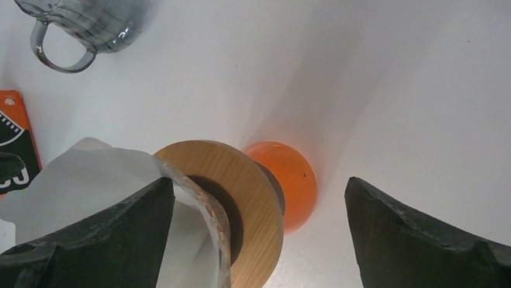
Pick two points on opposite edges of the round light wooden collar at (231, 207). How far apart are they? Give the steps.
Physical span ~ 8.4 cm
Edge pixels: (199, 141), (267, 279)
Span in the image = sqrt((267 - 199)**2 + (279 - 141)**2) = 154 px
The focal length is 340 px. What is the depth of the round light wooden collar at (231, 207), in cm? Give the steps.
Distance from the camera = focal length * physical span / span in the image = 340 * 8.4 / 154 = 18.5 cm
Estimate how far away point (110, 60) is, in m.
0.386
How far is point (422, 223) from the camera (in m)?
0.092
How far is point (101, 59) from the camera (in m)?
0.391
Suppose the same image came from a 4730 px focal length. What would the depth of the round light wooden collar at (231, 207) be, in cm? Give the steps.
Distance from the camera = focal length * physical span / span in the image = 4730 * 8.4 / 154 = 258.0 cm
